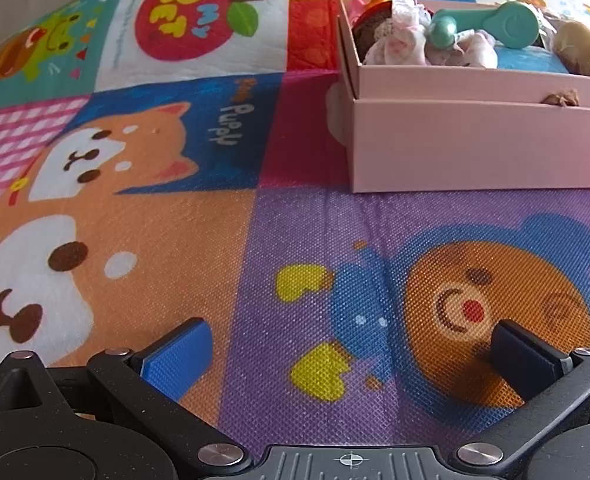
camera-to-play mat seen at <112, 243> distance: 8.1 inches
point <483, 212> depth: 8.0 inches
